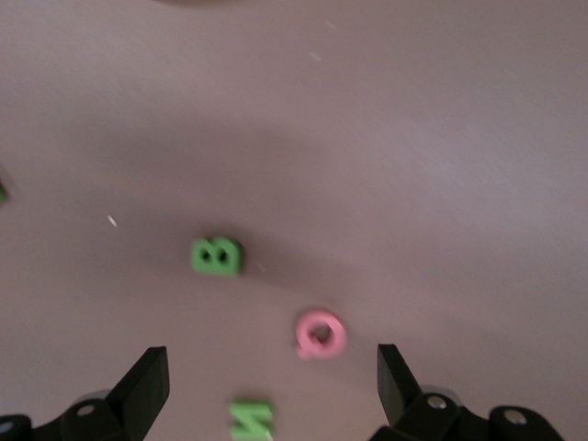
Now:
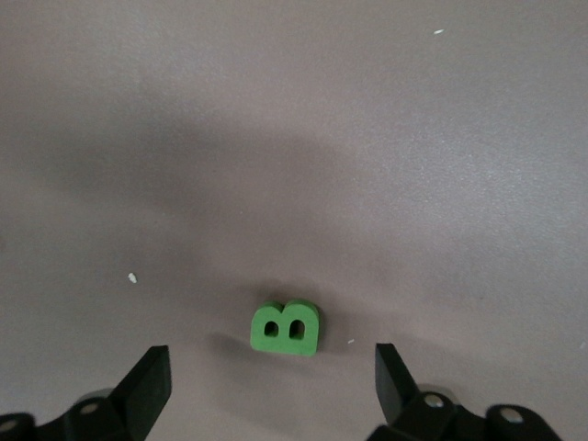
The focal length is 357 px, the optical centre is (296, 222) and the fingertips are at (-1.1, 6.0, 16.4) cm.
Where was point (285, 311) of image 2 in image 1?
[215, 244]
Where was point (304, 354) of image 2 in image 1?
[228, 274]
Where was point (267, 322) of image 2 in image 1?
[202, 250]
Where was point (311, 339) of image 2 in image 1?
[234, 266]
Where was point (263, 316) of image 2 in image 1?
[199, 246]
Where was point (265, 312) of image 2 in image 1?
[201, 244]
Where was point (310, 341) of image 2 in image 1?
[234, 267]
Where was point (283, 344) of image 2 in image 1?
[213, 267]
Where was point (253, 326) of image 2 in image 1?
[192, 252]
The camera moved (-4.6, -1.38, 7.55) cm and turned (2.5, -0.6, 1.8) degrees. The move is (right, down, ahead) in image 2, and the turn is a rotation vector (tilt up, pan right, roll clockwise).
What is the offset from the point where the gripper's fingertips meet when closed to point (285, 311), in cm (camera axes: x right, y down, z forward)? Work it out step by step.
Same point in image 1: (215, 244)
Lens distortion: small
Corrected for the turn = (215, 244) rotated by (-2.5, 0.6, -1.8) degrees = (220, 262)
Parallax in x = 220 - 285 = -65 px
Pixels from centre = 220 - 296 = -76 px
Depth = (focal length · move right - pixels from centre · move ahead) / parallax = (357 · (-4.6) - (-76) · 7.55) / (-65) = (-1642.2 - (-573.8)) / (-65) = -1068.4 / (-65) = 16.4 cm
Right of the camera = (x - centre x) · depth / focal length = (285 - 296) · 16.4 / 357 = -0.5 cm
Down from the camera = (y - centre y) · depth / focal length = (311 - 222) · 16.4 / 357 = 4.1 cm
Offset = (right, down, depth) - fingertips = (-0.5, 4.1, 16.4) - (-1.1, 6.0, 16.4) = (0.6, -1.9, 0.0) cm
Between the fingers? no
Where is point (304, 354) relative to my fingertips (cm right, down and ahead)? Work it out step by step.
Same point in image 1: (228, 274)
Lens distortion: small
Corrected for the turn = (228, 274) rotated by (-2.5, 0.6, -1.8) degrees = (233, 292)
Parallax in x = 233 - 304 = -71 px
Pixels from centre = 233 - 296 = -63 px
Depth = (focal length · move right - pixels from centre · move ahead) / parallax = (357 · (-4.6) - (-63) · 7.55) / (-71) = (-1642.2 - (-475.65)) / (-71) = -1166.55 / (-71) = 16.4 cm
Right of the camera = (x - centre x) · depth / focal length = (304 - 296) · 16.4 / 357 = 0.4 cm
Down from the camera = (y - centre y) · depth / focal length = (354 - 222) · 16.4 / 357 = 6.1 cm
Offset = (right, down, depth) - fingertips = (0.4, 6.1, 16.4) - (-1.1, 6.0, 16.4) = (1.5, 0.1, 0.0) cm
Between the fingers? yes
